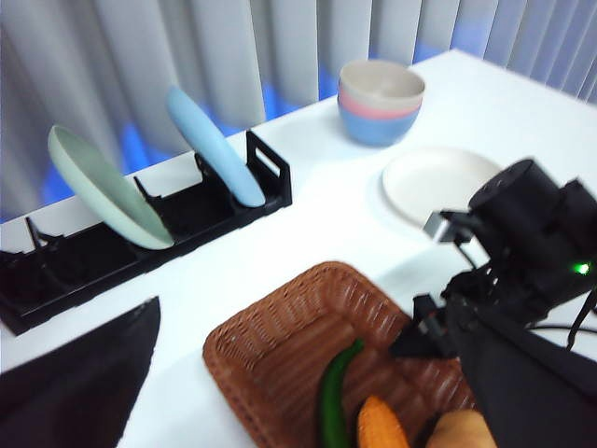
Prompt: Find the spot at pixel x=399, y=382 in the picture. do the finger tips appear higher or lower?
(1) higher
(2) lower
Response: 1

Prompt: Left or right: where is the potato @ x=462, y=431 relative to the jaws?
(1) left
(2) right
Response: 2

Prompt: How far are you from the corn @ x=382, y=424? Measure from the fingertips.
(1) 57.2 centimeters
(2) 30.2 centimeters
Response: 2

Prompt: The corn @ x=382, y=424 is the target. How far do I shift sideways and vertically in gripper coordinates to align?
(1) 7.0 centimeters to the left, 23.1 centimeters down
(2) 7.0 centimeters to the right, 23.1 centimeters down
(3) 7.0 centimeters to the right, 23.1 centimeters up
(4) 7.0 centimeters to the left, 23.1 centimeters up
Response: 2

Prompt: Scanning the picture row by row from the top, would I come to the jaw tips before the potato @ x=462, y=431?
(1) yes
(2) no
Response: 1

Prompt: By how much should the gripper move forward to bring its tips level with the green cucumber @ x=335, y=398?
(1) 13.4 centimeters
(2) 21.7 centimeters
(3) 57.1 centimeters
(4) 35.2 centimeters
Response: 2

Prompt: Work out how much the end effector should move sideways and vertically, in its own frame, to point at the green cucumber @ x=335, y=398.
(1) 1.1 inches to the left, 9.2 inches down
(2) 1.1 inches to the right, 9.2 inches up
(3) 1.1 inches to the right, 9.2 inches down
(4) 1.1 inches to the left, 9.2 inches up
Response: 3

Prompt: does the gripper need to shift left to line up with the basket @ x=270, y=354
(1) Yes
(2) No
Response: 1

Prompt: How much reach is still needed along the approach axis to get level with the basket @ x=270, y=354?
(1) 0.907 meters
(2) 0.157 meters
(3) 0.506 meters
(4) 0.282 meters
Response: 4

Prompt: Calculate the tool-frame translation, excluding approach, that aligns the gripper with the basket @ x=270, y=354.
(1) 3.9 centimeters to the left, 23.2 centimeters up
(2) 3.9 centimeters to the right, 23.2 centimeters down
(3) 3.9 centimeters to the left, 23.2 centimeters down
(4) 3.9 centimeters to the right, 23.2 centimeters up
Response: 3

